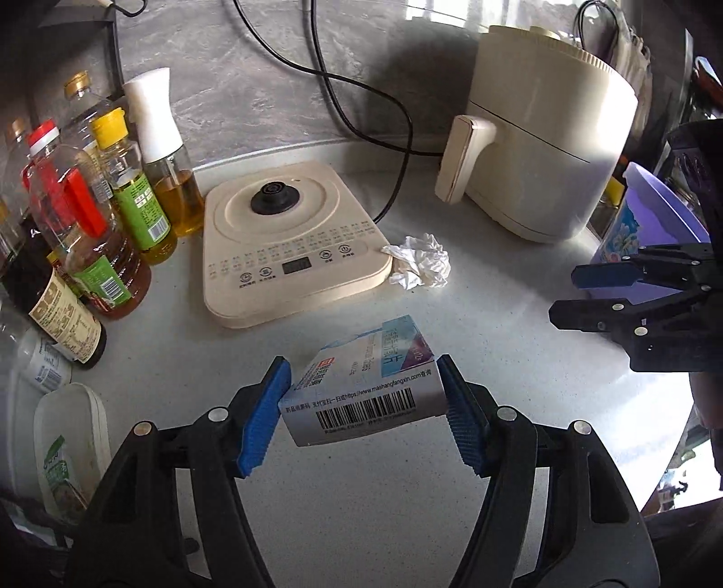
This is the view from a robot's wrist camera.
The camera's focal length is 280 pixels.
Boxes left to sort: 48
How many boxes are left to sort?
48 boxes

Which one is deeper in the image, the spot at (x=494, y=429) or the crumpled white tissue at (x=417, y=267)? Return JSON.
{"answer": "crumpled white tissue at (x=417, y=267)"}

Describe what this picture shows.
A gripper holds a small printed box over a kitchen counter with bottles, a cream electric base, a crumpled tissue and a cream appliance with a handle.

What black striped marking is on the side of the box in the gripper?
A barcode

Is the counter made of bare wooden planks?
No, it isn't.

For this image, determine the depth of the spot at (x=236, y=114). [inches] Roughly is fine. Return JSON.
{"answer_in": 11}

